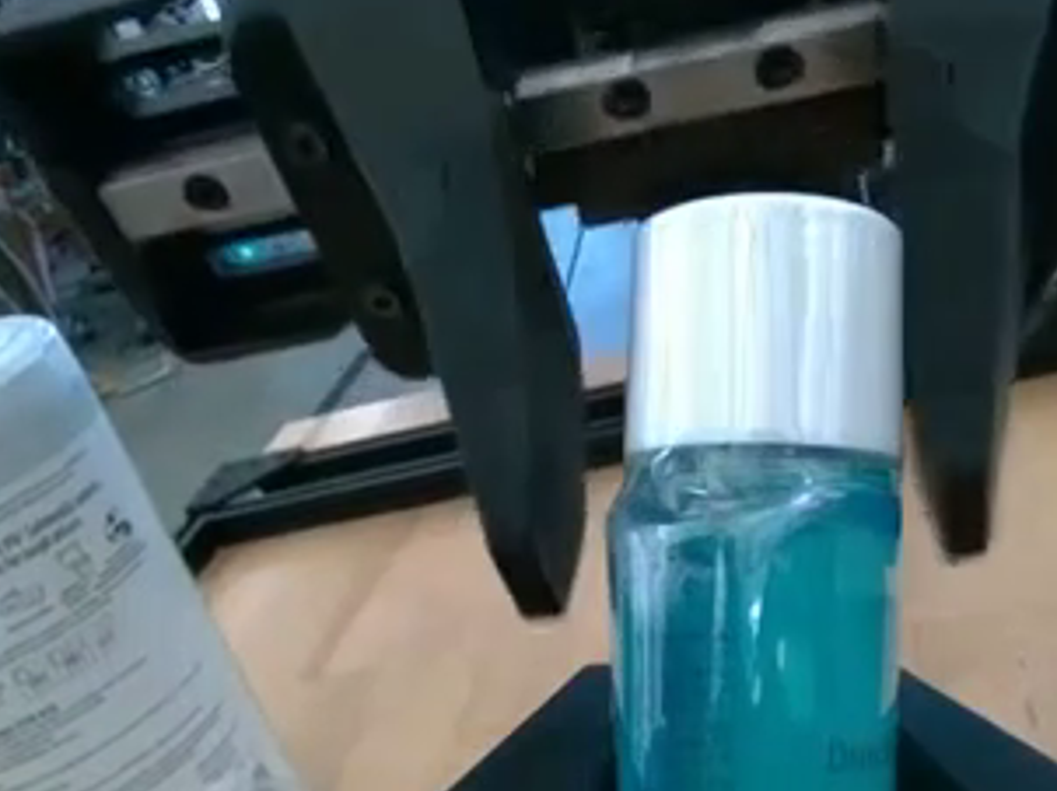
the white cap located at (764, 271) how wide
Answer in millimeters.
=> 21
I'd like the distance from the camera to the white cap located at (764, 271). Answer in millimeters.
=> 84
